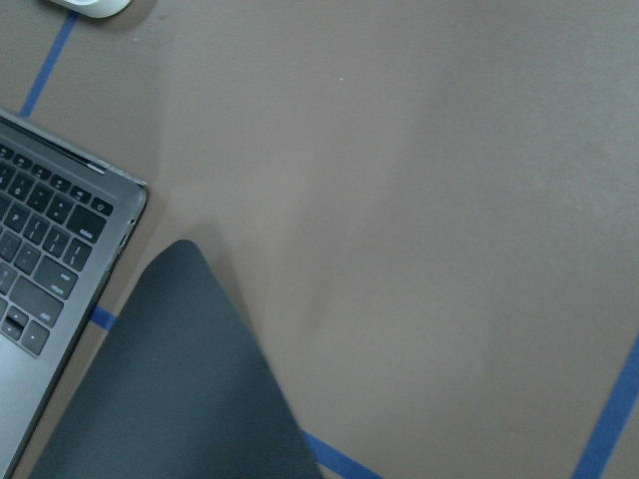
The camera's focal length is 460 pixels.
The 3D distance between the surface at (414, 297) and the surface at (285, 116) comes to 0.125 m.
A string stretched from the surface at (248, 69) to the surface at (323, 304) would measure 0.148 m.
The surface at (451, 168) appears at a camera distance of 0.233 m.
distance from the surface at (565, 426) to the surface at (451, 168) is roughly 0.129 m
